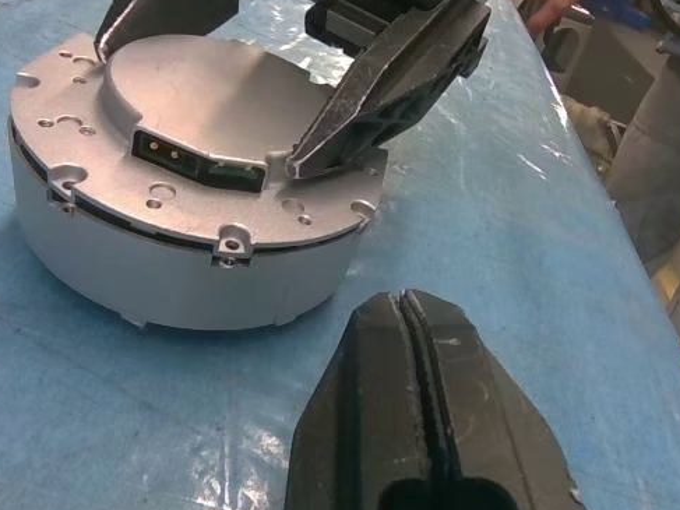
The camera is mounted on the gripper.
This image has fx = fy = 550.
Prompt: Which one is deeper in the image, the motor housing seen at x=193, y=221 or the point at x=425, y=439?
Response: The motor housing seen at x=193, y=221

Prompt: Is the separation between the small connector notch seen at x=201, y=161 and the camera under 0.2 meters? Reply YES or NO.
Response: YES

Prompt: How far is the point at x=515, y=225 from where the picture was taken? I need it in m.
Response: 0.221 meters

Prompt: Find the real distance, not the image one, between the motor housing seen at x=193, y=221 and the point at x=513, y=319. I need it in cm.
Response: 11.0 centimeters

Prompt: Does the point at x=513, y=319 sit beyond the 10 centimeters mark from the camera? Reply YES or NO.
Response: YES

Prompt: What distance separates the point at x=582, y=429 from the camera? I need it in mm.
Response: 146 millimeters

